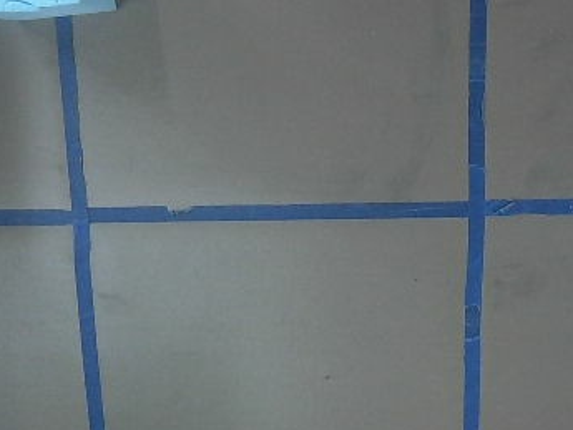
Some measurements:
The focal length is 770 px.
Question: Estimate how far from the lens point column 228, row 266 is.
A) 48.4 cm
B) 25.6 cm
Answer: A

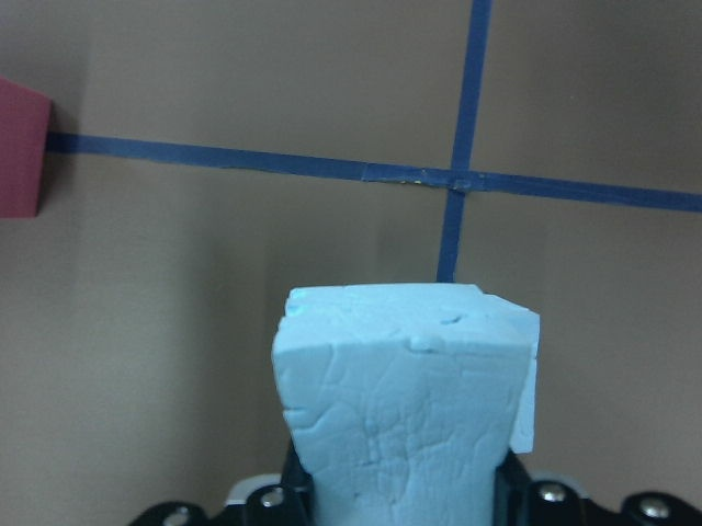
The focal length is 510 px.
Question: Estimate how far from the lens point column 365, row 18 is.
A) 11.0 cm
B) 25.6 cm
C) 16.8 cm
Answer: B

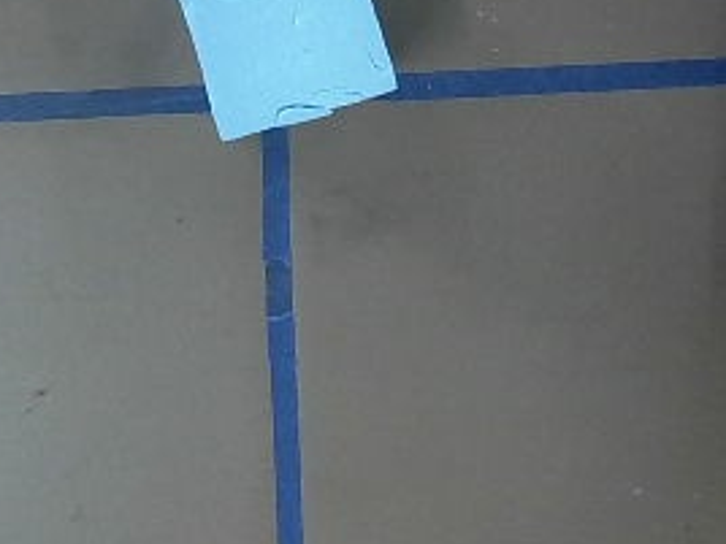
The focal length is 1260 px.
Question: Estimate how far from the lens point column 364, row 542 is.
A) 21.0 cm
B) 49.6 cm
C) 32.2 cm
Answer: B

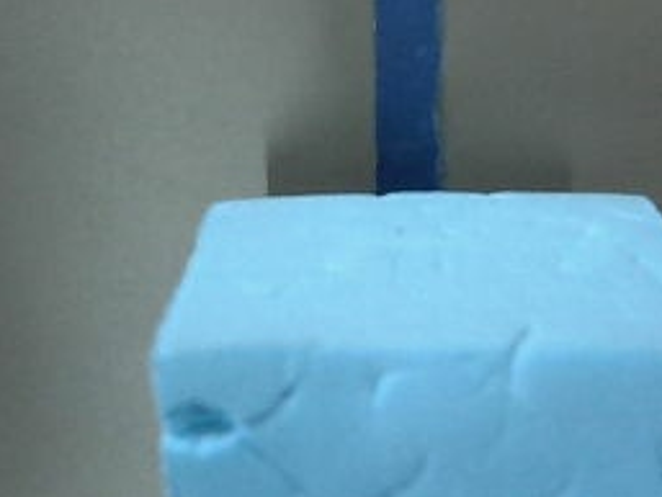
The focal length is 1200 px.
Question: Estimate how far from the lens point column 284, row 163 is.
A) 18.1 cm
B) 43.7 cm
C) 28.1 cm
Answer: A

